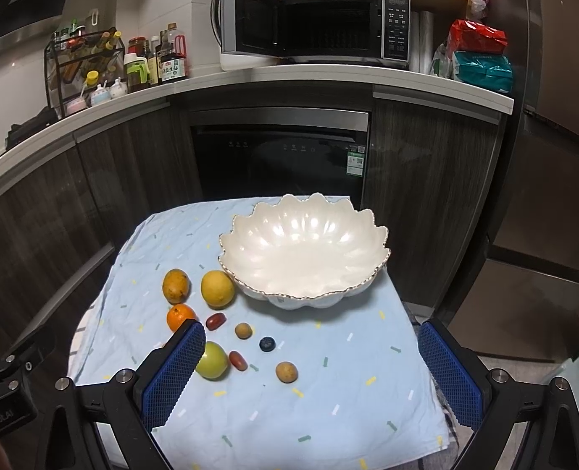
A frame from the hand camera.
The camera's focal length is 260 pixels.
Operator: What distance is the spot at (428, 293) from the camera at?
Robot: roughly 0.785 m
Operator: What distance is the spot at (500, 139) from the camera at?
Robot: roughly 0.428 m
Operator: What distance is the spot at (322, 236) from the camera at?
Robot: roughly 0.512 m
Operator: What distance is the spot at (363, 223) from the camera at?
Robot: roughly 0.472 m
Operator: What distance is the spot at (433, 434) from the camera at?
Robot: roughly 0.200 m
